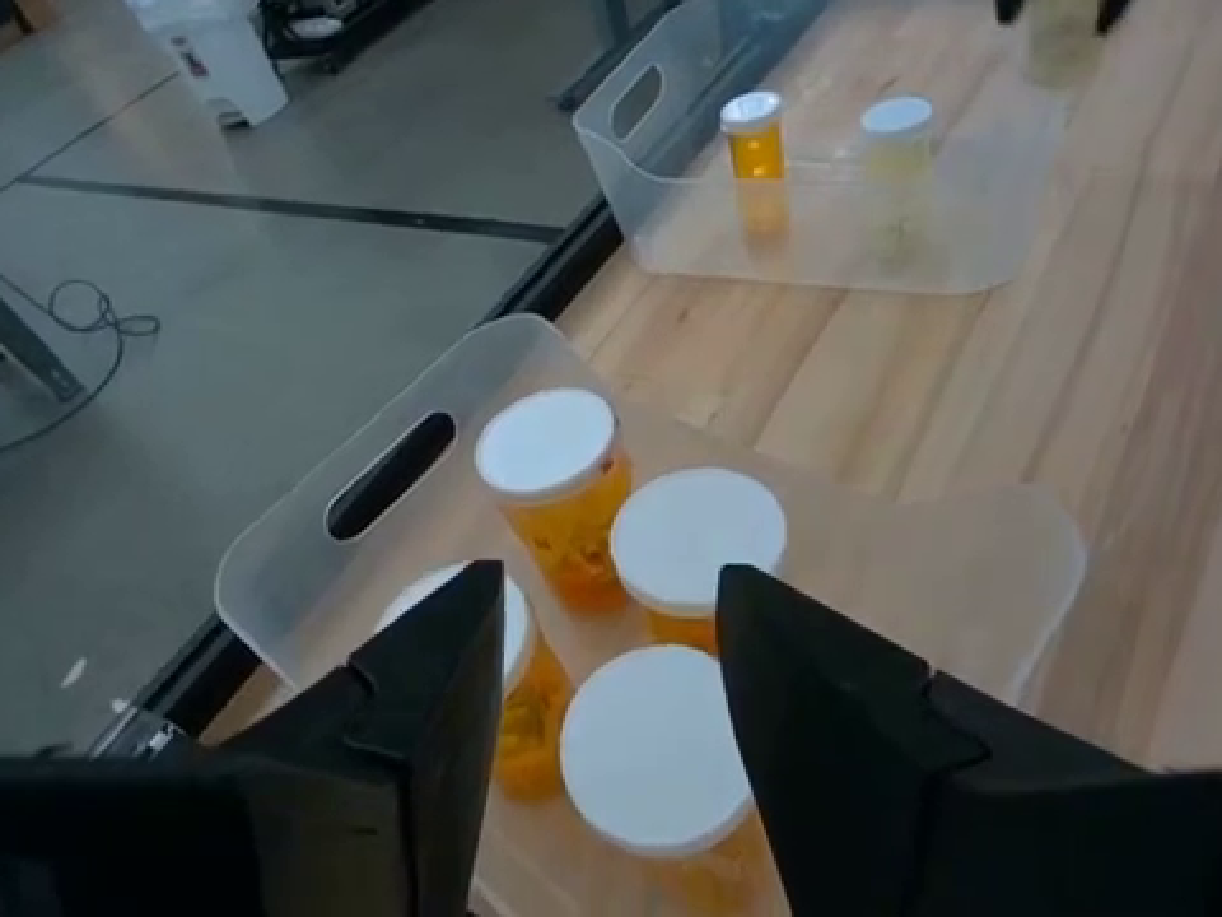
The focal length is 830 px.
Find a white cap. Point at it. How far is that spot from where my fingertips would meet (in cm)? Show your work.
Where the fingertips would meet: pixel (626, 610), depth ≈ 11.0 cm
White cap: pixel (655, 775), depth ≈ 17.9 cm
Ahead = object depth - fingertip depth = 17.9 - 11.0 = 6.9 cm
Right of the fingertips ≈ 1.3 cm
Down from the fingertips ≈ 4.8 cm
Straight-line distance = sqrt(ahead^2 + right^2 + down^2) = sqrt(6.9^2 + 1.3^2 + 4.8^2) = 8.5 cm
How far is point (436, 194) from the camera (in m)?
2.643
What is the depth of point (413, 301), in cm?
222.7
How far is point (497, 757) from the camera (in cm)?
24.4
